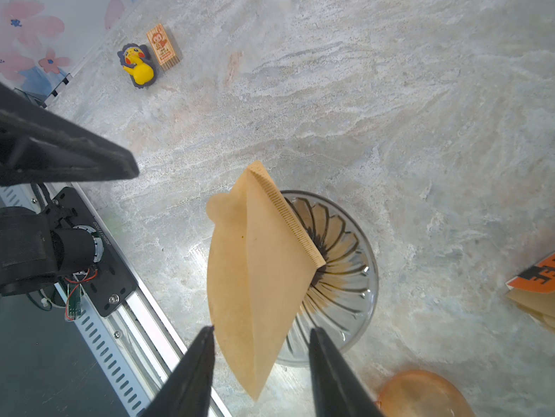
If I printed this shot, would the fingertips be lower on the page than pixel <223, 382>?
No.
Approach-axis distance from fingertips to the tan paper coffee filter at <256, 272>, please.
That'd be 0.04 metres.
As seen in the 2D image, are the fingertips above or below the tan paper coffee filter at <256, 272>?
In the 2D image, the fingertips are below the tan paper coffee filter at <256, 272>.
